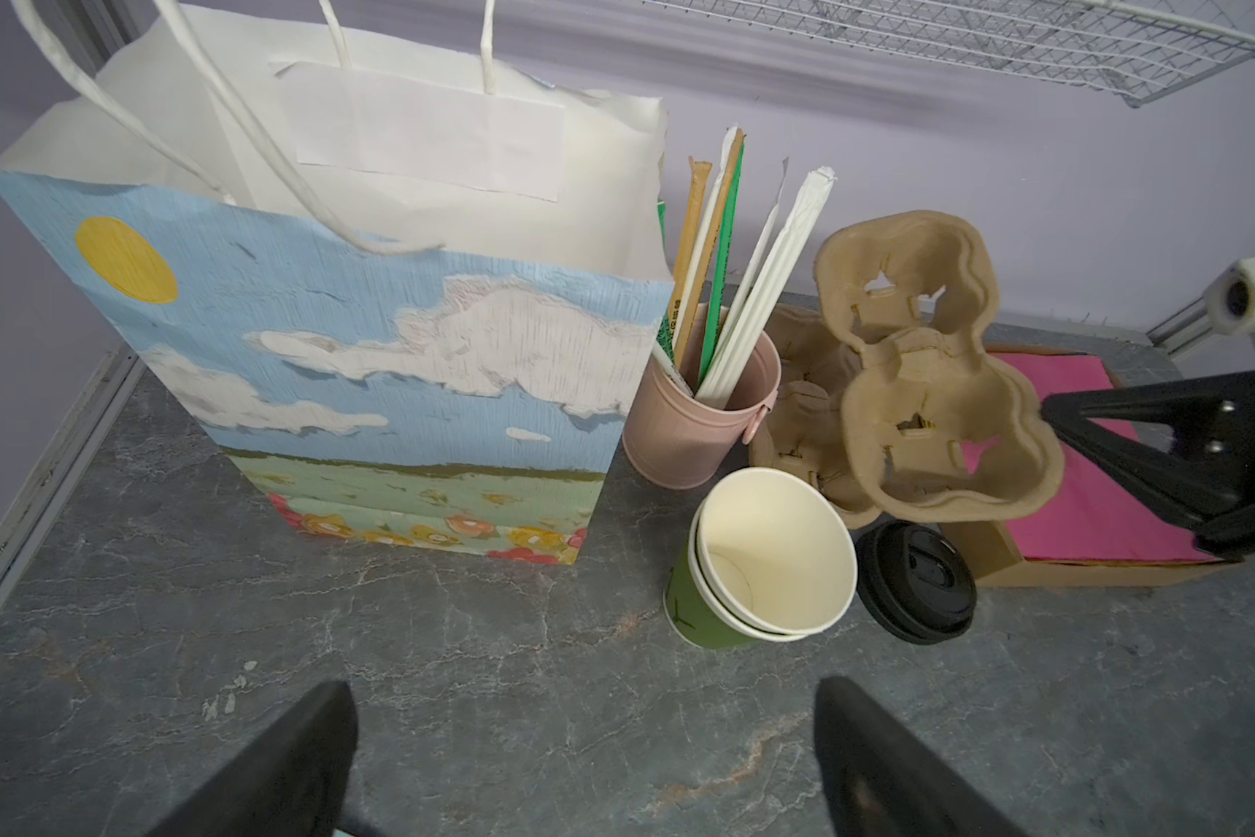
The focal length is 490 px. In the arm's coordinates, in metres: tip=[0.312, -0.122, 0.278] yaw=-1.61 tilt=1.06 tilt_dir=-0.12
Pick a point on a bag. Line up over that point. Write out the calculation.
Bag: pixel (392, 308)
Going straight down, the gripper lands at: (508, 766)
Gap right in the image ≈ -0.058 m
Gap up in the image ≈ 0.118 m
Image right, in the arm's axes = (cos(yaw), sin(yaw)) = (cos(-1.61), sin(-1.61)) = (-0.039, -0.999)
Image up, in the arm's axes = (-sin(yaw), cos(yaw)) = (0.999, -0.039)
Move = gap right × image right + gap up × image up = -0.058 × (-0.039, -0.999) + 0.118 × (0.999, -0.039) = (0.120, 0.053) m
New position = tip + move = (0.312, -0.122) + (0.120, 0.053) = (0.432, -0.069) m
Distance to move = √(0.120² + 0.053²) = 0.131 m
Lined up already (within 0.02 m)? 0.131 ≥ 0.02, so no
